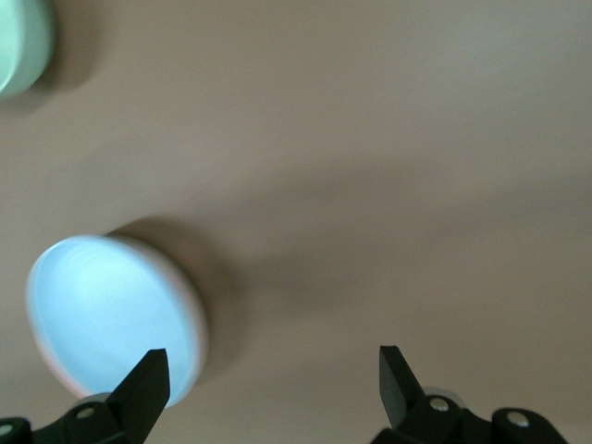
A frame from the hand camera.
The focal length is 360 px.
Input: If I drew a straight line from the point at (479, 388) to the blue plate near (106, 315), how long would it be, in centimeters? No need to be exact. Return JSON.
Output: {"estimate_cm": 37}
Input: Please report the distance between the lens and the point at (249, 357). Answer in centimeters. No need to be exact. Return JSON.
Output: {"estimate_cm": 37}
Input: Tell me if the blue plate near (106, 315) is nearer to the camera than 90cm. Return JSON.
Output: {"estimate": true}
Input: the camera and the point at (298, 225) less than 65cm apart? Return JSON.
Output: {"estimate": true}
Input: If I'm looking through this camera, how far away is the point at (372, 314), in centimeters? No need to be exact. Return JSON.
Output: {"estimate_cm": 33}
Input: How far does the camera sit from the point at (514, 49), in centimeters? No need to be exact. Return JSON.
Output: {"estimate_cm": 26}
Input: the depth at the point at (257, 340), in centimeters? No need to be exact. Return JSON.
Output: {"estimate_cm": 37}
Input: What's the z-distance of the point at (120, 169) from the camera, in centimeters? No need to be exact. Return JSON.
Output: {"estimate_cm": 36}
